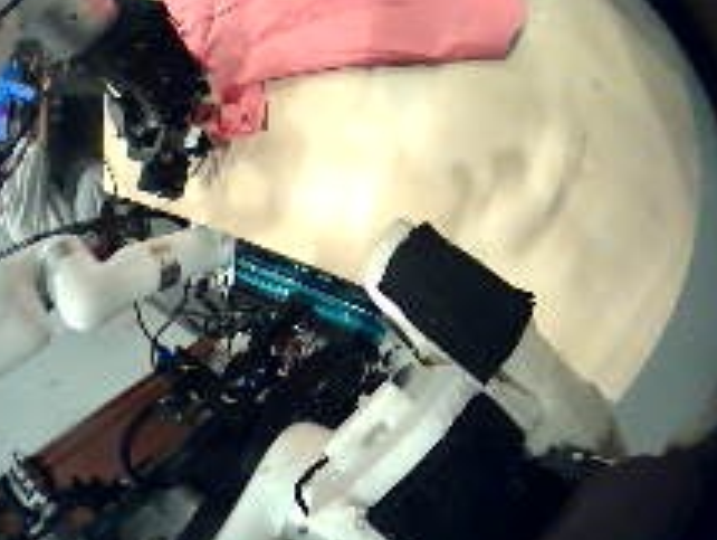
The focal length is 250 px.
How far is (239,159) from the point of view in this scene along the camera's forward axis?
1.129ft

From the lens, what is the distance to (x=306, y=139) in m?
0.311

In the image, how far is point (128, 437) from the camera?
368 millimetres

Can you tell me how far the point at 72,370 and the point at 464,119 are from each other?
84.13 inches

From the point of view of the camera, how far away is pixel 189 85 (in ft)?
0.702

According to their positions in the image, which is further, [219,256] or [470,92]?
[219,256]

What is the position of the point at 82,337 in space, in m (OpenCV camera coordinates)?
(-1.956, 0.482, 1.067)

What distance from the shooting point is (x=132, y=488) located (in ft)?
0.910

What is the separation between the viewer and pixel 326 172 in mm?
320

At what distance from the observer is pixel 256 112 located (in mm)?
303

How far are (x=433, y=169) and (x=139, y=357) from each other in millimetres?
1939

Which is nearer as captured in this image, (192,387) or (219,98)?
(192,387)

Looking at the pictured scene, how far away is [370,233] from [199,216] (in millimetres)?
317

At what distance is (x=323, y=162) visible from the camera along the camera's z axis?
1.040 ft

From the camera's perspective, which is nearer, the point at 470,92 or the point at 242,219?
the point at 470,92

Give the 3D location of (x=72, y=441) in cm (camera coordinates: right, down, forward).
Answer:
(-144.0, 93.7, 56.6)

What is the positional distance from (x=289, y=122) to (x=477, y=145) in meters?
0.234

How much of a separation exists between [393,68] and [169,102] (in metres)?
0.258

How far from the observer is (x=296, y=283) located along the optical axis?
446mm

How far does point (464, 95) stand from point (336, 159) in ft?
0.558

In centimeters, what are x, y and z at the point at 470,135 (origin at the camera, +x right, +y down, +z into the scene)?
(13.1, -14.6, 26.3)

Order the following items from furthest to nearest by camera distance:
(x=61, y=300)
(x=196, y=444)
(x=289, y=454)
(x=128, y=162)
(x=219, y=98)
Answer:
(x=196, y=444), (x=128, y=162), (x=219, y=98), (x=61, y=300), (x=289, y=454)

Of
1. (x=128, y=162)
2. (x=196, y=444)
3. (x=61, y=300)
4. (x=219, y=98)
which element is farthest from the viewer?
(x=196, y=444)
